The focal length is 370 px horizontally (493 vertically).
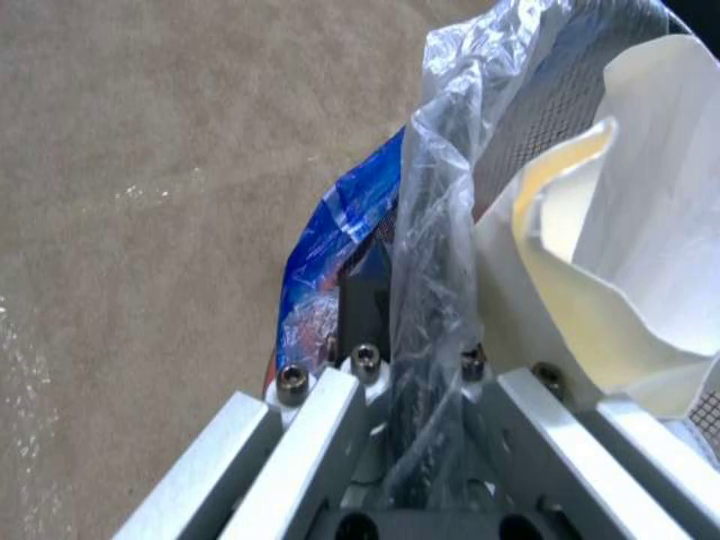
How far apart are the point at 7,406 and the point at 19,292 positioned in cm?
12.2

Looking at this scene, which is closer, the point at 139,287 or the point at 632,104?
the point at 632,104

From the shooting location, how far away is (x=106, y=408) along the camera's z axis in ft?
1.503

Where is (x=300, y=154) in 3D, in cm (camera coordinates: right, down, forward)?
(-12.9, -17.6, 77.1)

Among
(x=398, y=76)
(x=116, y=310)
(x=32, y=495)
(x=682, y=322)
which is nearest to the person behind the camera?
(x=682, y=322)

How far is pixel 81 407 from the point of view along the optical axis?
17.71 inches

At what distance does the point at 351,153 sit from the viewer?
2.700 ft

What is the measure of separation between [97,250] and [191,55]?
41.9 cm

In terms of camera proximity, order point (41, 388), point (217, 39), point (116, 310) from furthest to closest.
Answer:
point (217, 39) → point (116, 310) → point (41, 388)

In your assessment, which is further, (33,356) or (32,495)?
(33,356)

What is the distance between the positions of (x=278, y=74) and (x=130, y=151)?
362 millimetres

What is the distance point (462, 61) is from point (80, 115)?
30.23 inches

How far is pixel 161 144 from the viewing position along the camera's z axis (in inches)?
26.46

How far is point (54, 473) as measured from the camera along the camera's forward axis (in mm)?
414

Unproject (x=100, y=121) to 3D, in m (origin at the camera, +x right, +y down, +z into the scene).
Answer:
(-0.470, -0.195, 0.655)

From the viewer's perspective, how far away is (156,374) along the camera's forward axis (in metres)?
0.494

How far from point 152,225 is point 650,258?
2.129ft

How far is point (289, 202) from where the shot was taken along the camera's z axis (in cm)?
70.5

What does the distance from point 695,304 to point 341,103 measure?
2.865ft

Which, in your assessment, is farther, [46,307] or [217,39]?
[217,39]

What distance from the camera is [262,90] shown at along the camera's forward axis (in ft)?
2.710

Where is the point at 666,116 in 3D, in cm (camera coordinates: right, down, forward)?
(7.9, -2.9, 9.6)

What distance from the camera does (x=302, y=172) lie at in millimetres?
751
